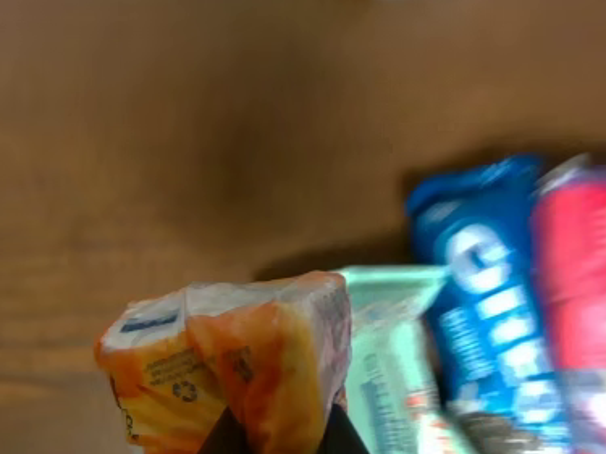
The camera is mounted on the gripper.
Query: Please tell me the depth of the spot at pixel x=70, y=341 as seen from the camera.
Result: approximately 0.256 m
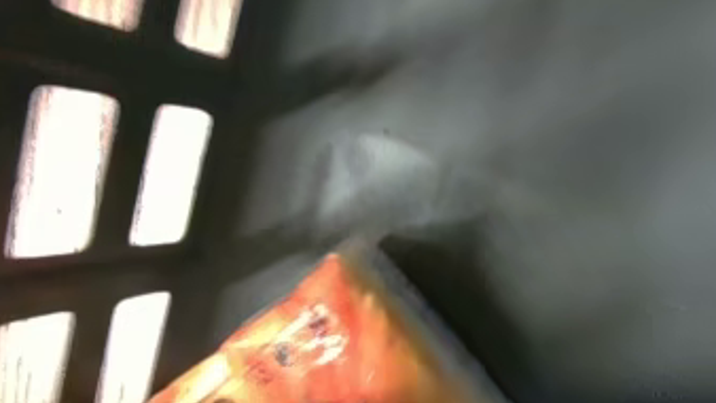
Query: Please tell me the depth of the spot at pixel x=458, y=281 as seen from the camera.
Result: approximately 0.141 m
